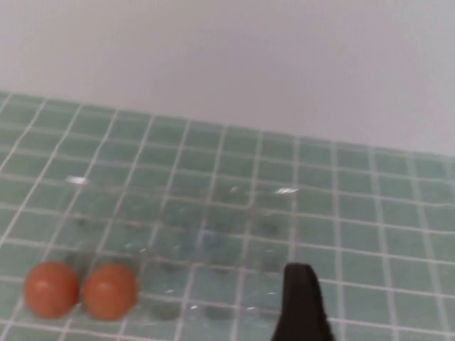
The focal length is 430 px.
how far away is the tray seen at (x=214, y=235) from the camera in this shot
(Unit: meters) 0.433 m
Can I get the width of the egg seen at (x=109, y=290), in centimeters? 4.4 cm
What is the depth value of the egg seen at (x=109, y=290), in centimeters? 35.0 cm
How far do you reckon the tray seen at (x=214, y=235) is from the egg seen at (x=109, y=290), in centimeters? 12.2 cm
